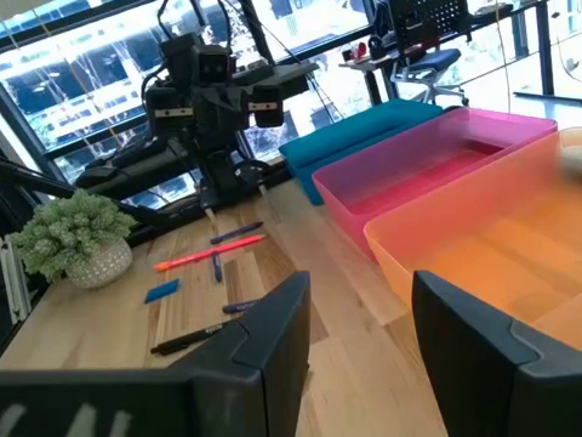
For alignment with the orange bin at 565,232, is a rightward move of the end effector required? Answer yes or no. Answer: yes
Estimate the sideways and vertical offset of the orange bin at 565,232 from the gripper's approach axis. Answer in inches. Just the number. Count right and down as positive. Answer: (8.4, 3.4)
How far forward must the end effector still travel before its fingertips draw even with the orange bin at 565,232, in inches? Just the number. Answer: 9.8
